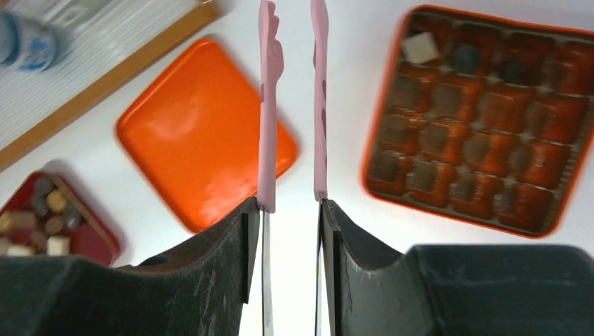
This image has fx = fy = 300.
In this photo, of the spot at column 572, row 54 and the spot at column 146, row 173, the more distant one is the spot at column 146, row 173.
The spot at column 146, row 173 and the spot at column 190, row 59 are 160 millimetres apart.
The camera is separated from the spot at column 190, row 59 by 365 millimetres.
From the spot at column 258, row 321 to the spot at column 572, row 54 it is 451 millimetres.
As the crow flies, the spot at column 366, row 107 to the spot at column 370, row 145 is 68 millimetres.
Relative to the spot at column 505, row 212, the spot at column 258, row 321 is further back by 116 millimetres.
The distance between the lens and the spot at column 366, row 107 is 343 millimetres.
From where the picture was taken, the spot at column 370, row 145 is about 295 millimetres away.
